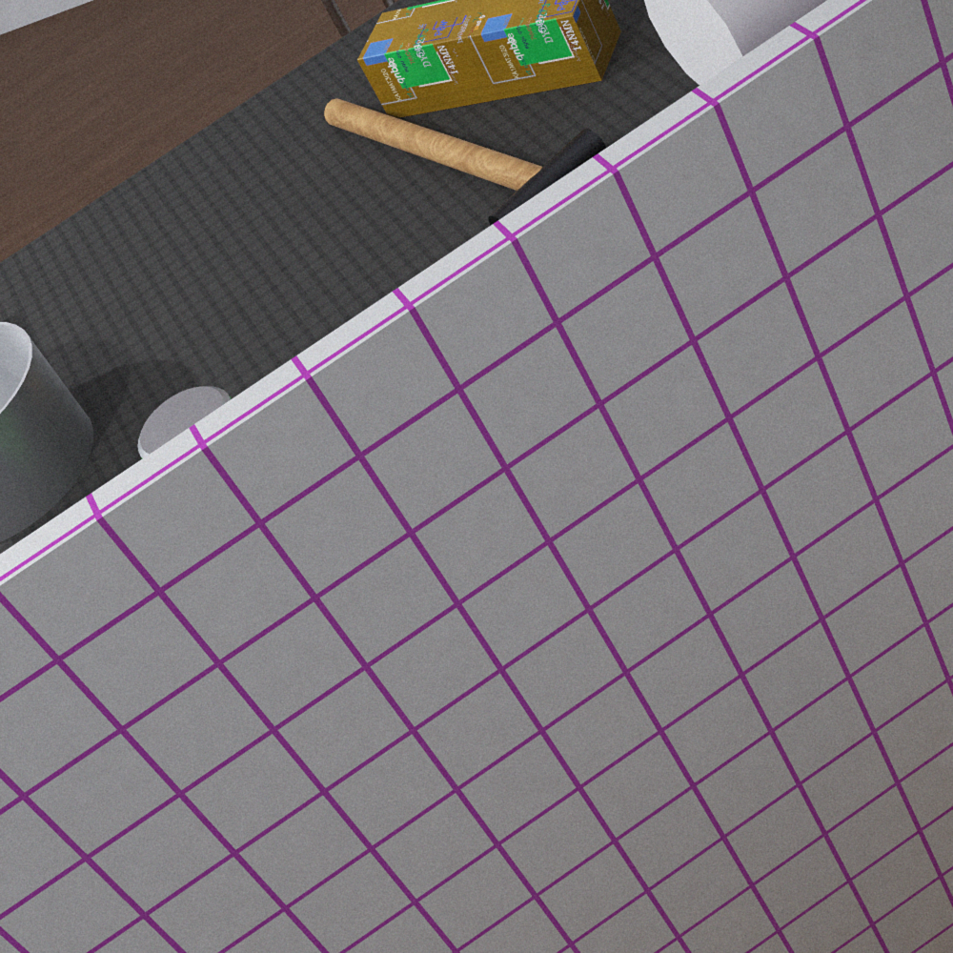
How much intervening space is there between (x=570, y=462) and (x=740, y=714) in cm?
22.2

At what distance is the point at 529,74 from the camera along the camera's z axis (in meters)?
1.575

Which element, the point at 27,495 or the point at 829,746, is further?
the point at 27,495

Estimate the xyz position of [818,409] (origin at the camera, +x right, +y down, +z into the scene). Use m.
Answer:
(0.171, -0.034, 0.920)

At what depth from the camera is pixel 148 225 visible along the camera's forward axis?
1.715m

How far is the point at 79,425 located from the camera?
4.890 ft

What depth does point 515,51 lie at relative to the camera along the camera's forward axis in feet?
5.122

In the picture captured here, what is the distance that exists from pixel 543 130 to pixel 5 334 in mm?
479

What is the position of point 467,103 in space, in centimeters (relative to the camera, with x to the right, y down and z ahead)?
(-0.8, -32.9, 162.0)

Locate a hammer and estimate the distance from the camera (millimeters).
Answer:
(467, 152), 1522 millimeters

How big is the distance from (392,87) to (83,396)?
0.387 m

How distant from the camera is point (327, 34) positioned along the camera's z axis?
12.327 feet

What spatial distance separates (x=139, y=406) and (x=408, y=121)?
365mm

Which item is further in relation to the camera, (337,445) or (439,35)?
(439,35)

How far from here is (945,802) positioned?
1.133m

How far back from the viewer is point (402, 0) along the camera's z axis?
1812 mm

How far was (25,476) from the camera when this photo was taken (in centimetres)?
143.9

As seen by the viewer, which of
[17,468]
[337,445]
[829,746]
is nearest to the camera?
[337,445]
